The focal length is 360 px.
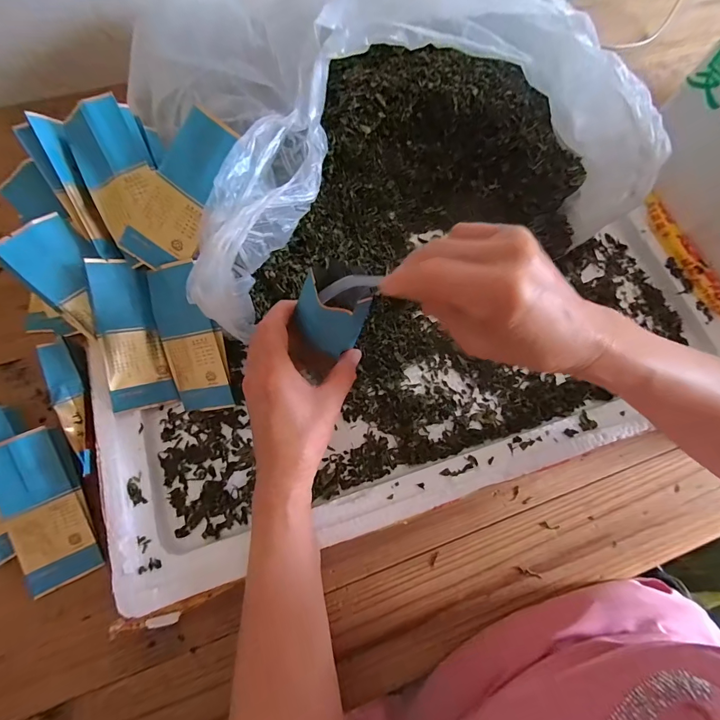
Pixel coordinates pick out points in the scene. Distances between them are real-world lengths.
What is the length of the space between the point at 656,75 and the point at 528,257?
2.073 feet

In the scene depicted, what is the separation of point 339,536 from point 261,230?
245mm

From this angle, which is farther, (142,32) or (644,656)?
(142,32)

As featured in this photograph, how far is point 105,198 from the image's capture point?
11.73 inches

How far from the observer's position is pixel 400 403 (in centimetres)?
33.8

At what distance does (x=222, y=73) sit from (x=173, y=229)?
0.138 m

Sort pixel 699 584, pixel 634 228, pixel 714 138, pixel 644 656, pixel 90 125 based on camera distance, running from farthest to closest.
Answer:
pixel 699 584, pixel 634 228, pixel 714 138, pixel 90 125, pixel 644 656

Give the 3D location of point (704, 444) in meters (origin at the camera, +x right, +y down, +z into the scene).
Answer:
(0.232, 0.056, 0.239)

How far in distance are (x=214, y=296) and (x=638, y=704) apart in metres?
0.337

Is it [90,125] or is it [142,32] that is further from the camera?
[142,32]

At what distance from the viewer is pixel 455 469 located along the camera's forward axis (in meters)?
0.310

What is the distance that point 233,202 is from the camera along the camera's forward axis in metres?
0.263

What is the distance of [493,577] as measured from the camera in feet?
1.077

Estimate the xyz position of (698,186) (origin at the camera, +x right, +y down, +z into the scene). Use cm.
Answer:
(34.2, -17.6, 35.2)

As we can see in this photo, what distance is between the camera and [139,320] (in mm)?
318

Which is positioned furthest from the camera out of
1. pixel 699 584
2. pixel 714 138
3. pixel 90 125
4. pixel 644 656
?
pixel 699 584

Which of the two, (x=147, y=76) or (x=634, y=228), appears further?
(x=634, y=228)

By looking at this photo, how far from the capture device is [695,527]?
13.67 inches

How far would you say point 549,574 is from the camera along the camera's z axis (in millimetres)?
329

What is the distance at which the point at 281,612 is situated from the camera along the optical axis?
24.7cm

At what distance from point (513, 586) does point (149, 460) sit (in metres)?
0.341

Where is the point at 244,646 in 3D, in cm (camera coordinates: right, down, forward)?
(-7.7, 19.1, 24.7)

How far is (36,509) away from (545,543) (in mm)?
445
